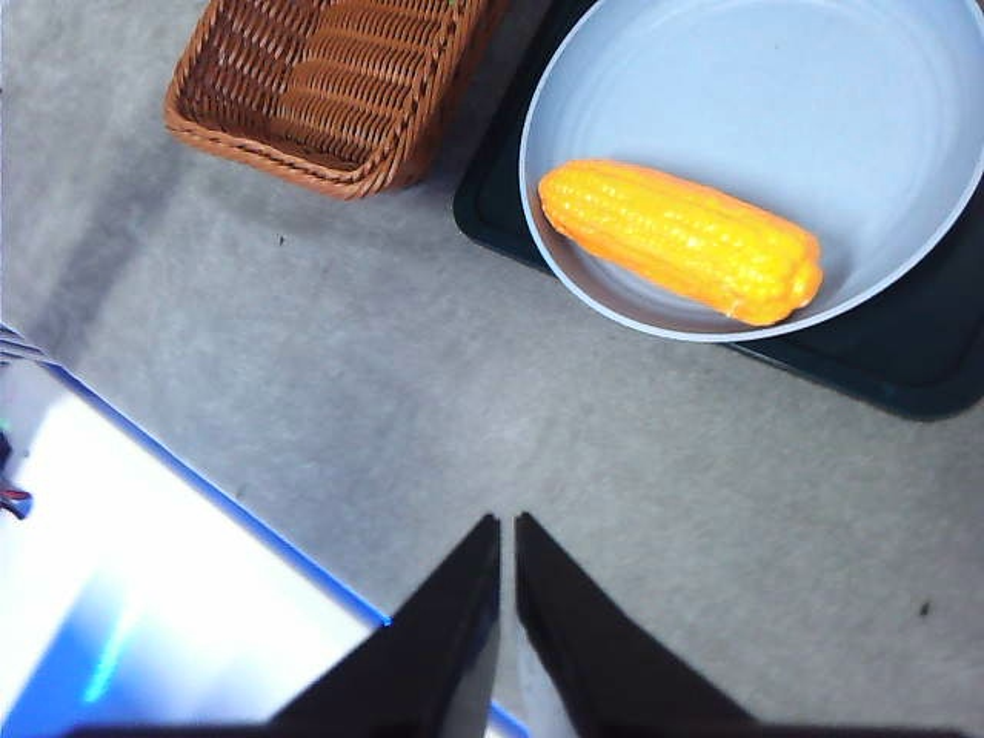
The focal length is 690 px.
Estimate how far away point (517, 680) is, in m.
0.315
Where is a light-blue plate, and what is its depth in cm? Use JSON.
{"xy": [738, 79], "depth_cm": 33.5}
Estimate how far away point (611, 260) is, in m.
0.322
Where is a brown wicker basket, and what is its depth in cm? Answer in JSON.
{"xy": [331, 79], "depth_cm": 44.7}
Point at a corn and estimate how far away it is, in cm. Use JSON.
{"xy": [680, 237], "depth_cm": 28.6}
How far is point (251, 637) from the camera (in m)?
0.381
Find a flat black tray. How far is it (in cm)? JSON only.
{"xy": [923, 346], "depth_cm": 27.9}
